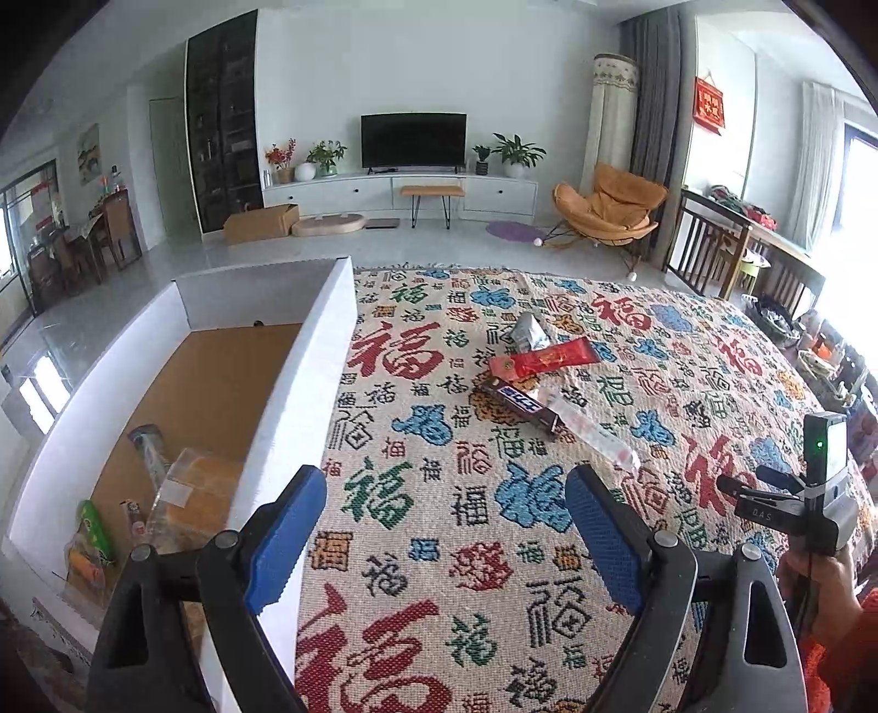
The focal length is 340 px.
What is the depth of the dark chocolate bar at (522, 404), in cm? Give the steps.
True span: about 9.5 cm
Endpoints: (485, 379), (558, 429)
Span in pixels = sqrt((558 - 485)^2 + (429 - 379)^2) = 88 px
Distance from the camera = focal length * true span / span in pixels = 340 * 9.5 / 88 = 36.7 cm
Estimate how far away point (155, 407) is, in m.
0.320
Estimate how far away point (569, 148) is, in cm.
228.5
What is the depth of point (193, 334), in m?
0.441
